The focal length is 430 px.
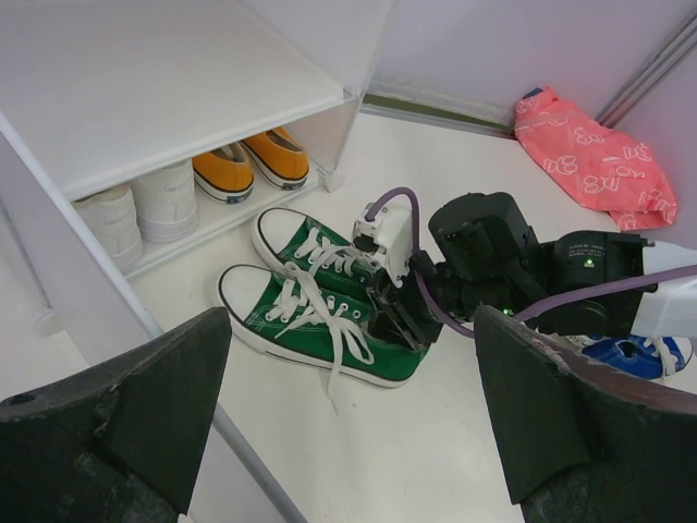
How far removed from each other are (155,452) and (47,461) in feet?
0.114

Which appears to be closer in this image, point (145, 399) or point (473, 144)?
point (145, 399)

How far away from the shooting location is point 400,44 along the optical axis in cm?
79.3

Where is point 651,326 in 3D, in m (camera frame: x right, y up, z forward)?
(0.221, -0.049, 0.313)

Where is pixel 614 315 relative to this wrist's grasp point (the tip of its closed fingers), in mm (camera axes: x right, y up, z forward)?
(196, -22, 166)

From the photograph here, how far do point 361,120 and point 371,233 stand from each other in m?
0.463

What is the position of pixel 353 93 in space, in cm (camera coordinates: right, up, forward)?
(-0.2, 21.5, 54.5)

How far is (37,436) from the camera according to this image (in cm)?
6.4

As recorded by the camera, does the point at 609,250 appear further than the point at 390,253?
No

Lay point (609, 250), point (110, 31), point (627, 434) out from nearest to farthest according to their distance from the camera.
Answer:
1. point (627, 434)
2. point (609, 250)
3. point (110, 31)

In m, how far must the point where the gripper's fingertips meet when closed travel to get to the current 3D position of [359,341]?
0.352

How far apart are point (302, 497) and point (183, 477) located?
1.163ft

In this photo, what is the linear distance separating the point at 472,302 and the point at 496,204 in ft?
0.297

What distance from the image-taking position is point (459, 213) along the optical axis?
34.1cm

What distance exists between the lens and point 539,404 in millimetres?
91

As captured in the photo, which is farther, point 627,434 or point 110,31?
point 110,31

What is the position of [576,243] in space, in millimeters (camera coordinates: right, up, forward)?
(175, 14, 334)

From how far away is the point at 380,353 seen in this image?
1.625ft

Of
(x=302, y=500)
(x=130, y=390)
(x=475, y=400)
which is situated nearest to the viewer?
(x=130, y=390)

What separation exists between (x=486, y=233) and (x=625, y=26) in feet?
2.586

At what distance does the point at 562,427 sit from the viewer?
0.080 meters

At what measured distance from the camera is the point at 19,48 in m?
0.393

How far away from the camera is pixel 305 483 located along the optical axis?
0.427 meters

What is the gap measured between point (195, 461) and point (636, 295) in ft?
1.017

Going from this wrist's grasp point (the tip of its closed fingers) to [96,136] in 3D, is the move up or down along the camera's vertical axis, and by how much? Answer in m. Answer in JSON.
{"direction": "up", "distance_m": 0.128}

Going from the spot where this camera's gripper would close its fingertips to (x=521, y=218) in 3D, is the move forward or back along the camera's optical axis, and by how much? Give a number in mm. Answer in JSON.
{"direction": "forward", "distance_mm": 192}

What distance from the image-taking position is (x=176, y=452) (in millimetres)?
108
